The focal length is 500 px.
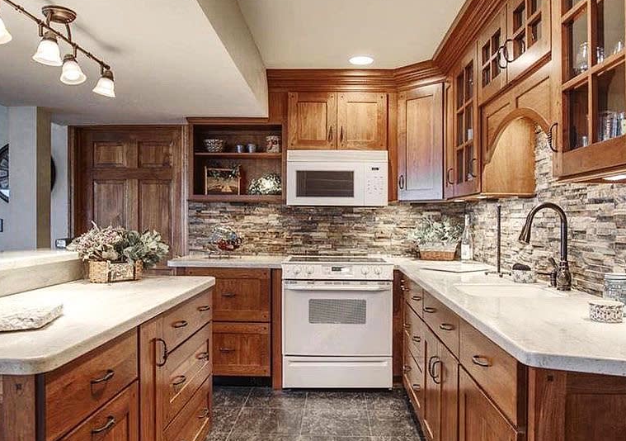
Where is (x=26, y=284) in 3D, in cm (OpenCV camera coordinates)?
(-121, 27, 221)

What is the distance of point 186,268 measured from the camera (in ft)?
12.3

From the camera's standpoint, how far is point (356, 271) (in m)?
3.57

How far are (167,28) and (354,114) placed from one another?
2113 millimetres

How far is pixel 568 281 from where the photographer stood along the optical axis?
2.15 meters

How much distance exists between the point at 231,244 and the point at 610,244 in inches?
105

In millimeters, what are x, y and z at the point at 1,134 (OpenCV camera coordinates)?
(-2736, -765, 4532)

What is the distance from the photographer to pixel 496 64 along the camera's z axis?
7.95ft

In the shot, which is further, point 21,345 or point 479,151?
point 479,151

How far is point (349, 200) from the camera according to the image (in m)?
3.92

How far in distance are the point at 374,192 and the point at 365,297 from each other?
835 millimetres

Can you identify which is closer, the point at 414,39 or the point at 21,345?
the point at 21,345

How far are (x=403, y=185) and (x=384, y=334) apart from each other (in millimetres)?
1136

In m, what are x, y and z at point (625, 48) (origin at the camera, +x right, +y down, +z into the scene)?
(0.80, -0.44, 1.23)

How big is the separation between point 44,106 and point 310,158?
201 centimetres

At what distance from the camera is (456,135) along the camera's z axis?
11.0 ft

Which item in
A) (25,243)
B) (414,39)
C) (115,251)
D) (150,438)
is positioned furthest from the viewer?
(25,243)

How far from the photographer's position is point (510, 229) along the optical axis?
302cm

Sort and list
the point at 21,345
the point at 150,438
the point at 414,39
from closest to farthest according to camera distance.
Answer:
the point at 21,345
the point at 150,438
the point at 414,39

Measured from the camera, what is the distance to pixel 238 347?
12.3ft

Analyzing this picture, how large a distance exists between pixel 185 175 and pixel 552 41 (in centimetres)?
340

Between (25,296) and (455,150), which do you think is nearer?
(25,296)

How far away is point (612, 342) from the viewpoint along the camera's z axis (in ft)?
4.24
